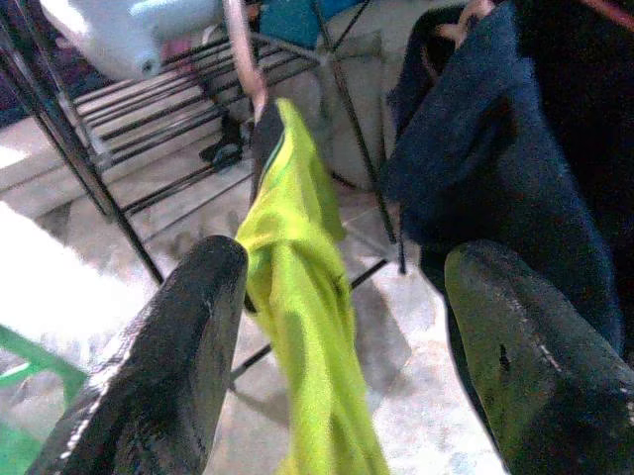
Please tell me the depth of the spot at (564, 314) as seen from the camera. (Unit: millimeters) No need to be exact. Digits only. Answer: 65
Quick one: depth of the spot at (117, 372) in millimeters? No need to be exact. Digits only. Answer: 56
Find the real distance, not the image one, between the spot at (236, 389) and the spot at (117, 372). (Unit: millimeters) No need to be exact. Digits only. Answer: 874
